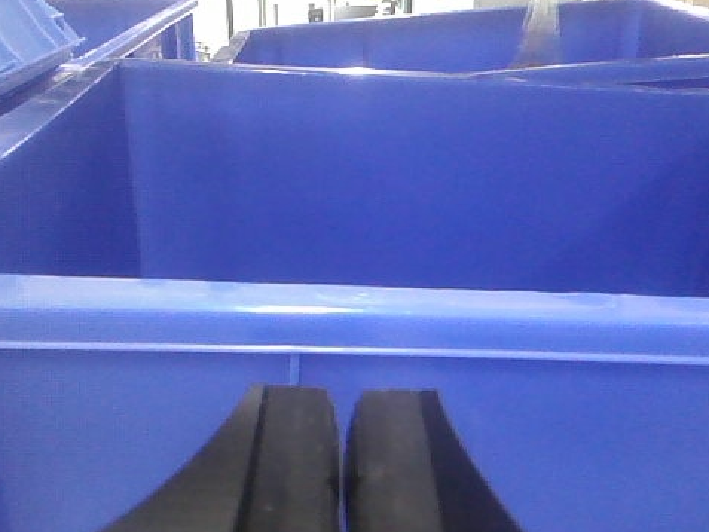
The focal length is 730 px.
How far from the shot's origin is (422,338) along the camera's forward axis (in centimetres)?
20.8

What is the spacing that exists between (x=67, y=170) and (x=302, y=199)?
7.25 inches

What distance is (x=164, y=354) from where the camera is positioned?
219 millimetres

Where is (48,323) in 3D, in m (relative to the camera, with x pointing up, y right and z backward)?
(-0.016, -0.087, -0.207)

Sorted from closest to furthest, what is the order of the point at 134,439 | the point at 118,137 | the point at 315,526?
the point at 315,526 < the point at 134,439 < the point at 118,137

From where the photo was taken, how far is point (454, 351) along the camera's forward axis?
0.210m

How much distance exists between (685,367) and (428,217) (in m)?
0.318

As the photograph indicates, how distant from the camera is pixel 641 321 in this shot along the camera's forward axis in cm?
22.0

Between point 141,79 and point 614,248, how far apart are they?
14.24 inches

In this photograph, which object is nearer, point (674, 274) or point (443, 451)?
point (443, 451)

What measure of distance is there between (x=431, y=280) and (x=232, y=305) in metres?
0.351

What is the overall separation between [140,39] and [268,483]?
779 mm

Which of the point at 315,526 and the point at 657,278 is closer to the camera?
the point at 315,526

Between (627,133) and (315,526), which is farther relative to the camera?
(627,133)

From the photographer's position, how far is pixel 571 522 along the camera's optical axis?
0.272 metres

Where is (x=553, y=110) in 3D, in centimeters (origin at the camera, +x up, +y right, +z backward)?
(10.8, 13.8, -52.0)

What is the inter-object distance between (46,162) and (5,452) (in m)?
0.174

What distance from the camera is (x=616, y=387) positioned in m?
0.233

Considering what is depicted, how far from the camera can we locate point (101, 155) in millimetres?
455

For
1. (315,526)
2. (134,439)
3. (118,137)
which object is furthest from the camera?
(118,137)

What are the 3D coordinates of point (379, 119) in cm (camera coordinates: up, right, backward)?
(10.3, 1.8, -51.5)

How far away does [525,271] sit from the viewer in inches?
21.85

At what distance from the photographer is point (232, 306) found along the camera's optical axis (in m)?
0.209
